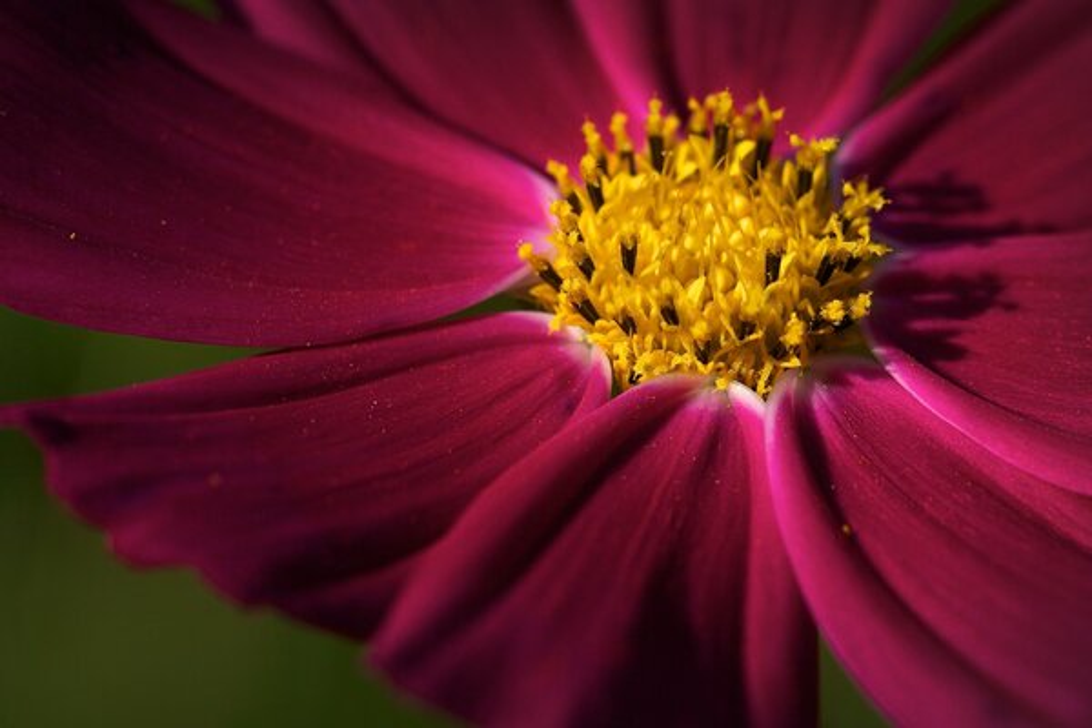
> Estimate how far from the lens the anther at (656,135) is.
Approx. 9.5cm.
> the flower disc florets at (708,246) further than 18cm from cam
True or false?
False.
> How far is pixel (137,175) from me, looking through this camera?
Approx. 9.0cm.
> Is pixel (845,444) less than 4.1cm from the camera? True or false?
False.
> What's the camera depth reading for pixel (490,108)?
Approx. 9.9cm.
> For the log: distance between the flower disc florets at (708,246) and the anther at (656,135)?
Approx. 0.7cm.
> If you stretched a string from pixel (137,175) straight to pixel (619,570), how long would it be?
Approx. 2.6cm.
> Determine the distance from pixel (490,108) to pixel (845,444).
Approx. 2.3cm.
